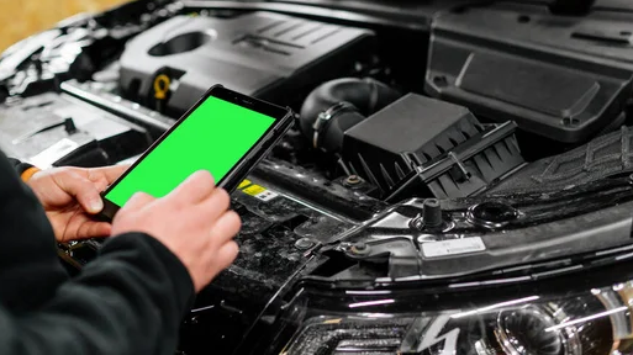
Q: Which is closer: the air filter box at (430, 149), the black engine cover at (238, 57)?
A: air filter box
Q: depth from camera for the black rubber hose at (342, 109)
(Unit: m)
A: 1.93
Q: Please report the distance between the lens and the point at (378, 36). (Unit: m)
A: 2.22
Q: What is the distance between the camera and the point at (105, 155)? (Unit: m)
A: 2.00
